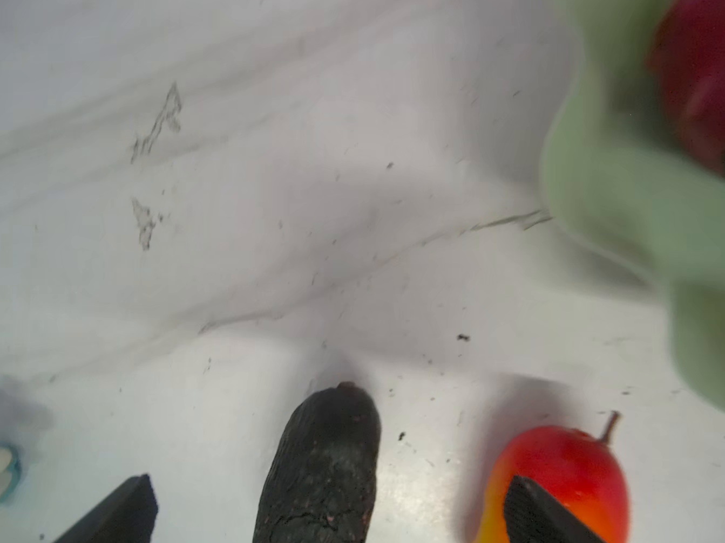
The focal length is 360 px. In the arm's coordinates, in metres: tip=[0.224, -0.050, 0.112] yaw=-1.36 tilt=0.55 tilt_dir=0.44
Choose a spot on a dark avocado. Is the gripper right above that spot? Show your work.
Dark avocado: pixel (321, 481)
Spot straight below the gripper: (349, 432)
Gap right in the picture ≈ -0.011 m
Gap up in the picture ≈ -0.016 m
Picture right, in the arm's axes = (cos(yaw), sin(yaw)) = (cos(-1.36), sin(-1.36)) = (0.209, -0.978)
Picture up, in the arm's axes = (-sin(yaw), cos(yaw)) = (0.978, 0.209)
Move = gap right · picture right + gap up · picture up = -0.011 · (0.209, -0.978) + (-0.016) · (0.978, 0.209) = (-0.018, 0.007) m
Target = tip + move = (0.224, -0.050) + (-0.018, 0.007) = (0.206, -0.043) m
Distance to move = √((-0.018)² + 0.007²) = 0.019 m
Lined up (within 0.02 m)? 0.019 < 0.02, so yes
